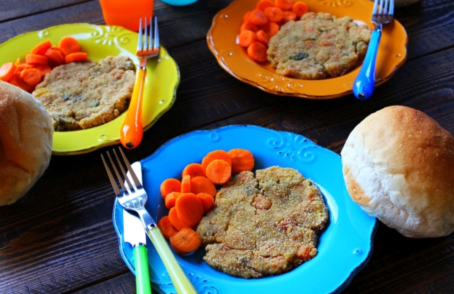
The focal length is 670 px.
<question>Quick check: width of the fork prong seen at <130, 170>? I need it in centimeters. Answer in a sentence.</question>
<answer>Edge to edge, the fork prong seen at <130, 170> spans 0.4 cm.</answer>
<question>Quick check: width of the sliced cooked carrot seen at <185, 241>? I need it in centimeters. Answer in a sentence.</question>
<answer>Edge to edge, the sliced cooked carrot seen at <185, 241> spans 3.0 cm.</answer>
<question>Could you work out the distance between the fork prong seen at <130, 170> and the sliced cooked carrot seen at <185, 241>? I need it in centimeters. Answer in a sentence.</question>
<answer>Going straight from the fork prong seen at <130, 170> to the sliced cooked carrot seen at <185, 241> covers 9.9 cm.</answer>
